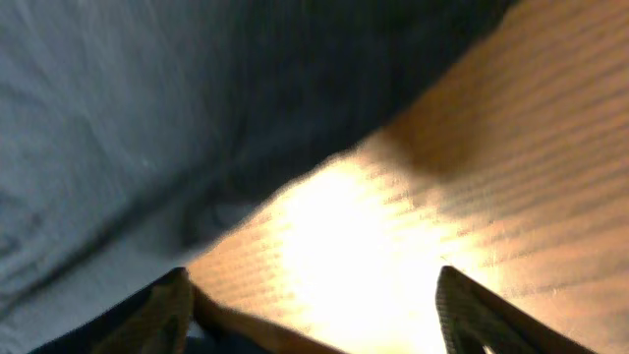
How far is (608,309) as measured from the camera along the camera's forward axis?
4.53 inches

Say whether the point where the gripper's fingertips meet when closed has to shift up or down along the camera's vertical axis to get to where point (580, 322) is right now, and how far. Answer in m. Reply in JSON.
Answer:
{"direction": "down", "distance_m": 0.020}

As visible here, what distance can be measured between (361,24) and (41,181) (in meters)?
0.16

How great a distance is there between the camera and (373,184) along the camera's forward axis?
0.12 m

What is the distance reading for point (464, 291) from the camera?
7.9 centimetres

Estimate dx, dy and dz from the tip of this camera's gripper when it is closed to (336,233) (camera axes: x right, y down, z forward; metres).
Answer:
(0.010, -0.012, 0.031)

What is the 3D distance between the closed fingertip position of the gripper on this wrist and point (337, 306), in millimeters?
51

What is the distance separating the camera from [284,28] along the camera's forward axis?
10.3 centimetres

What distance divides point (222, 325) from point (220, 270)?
3.4cm

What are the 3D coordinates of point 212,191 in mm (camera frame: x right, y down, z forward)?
(-40, 6, 130)

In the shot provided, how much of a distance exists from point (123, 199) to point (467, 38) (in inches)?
5.81

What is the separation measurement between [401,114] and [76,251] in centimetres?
16.8

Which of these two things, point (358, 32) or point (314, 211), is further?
point (314, 211)

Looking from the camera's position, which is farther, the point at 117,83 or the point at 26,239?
the point at 26,239

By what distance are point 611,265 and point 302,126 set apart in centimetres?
11.7

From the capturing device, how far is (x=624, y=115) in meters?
0.09

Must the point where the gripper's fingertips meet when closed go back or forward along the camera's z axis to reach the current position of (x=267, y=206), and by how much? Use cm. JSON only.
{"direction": "forward", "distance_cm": 3.3}

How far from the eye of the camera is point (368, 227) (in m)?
0.12

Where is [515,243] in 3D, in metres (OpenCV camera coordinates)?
(0.073, 0.024, 0.113)

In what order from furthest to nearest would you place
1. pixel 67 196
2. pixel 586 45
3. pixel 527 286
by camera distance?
pixel 67 196, pixel 527 286, pixel 586 45

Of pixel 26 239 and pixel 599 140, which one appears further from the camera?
pixel 26 239

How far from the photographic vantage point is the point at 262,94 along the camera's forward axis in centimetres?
11.2

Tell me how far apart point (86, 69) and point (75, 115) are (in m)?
0.02

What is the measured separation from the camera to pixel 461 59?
0.315 ft

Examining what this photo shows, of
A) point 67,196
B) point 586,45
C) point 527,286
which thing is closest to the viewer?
point 586,45

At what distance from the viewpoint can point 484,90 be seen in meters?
0.10

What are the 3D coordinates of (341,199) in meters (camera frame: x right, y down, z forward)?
(0.011, 0.009, 0.120)
